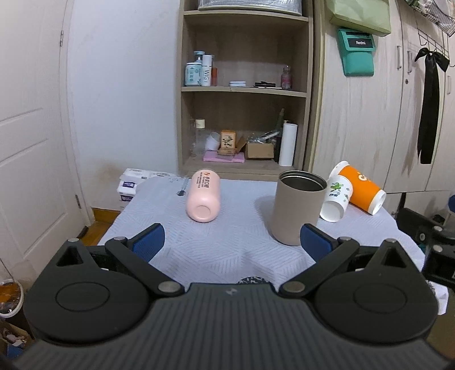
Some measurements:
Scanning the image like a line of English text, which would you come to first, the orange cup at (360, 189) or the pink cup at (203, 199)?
The pink cup.
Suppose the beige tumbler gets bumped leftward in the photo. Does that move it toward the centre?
Yes.
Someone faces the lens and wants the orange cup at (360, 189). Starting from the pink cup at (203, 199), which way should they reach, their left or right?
Left.
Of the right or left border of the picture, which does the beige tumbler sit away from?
Left.
